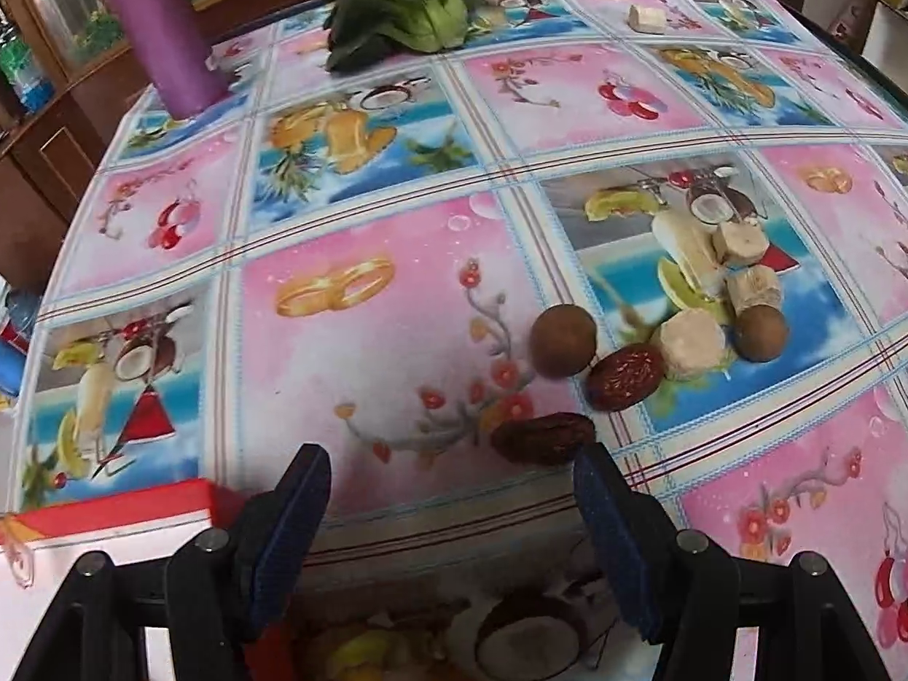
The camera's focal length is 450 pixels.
**What is the true length of the dark date, not its size in pixels? (in mm) Return JSON.**
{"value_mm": 32}

**Please tell me whether the dark date or the purple bottle is farther from the camera. Return JSON.**
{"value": "purple bottle"}

**Report the point-to-point distance between the dark date at (546, 438) and the leafy green vegetable at (412, 4). (in mm) Return JSON.**
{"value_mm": 290}

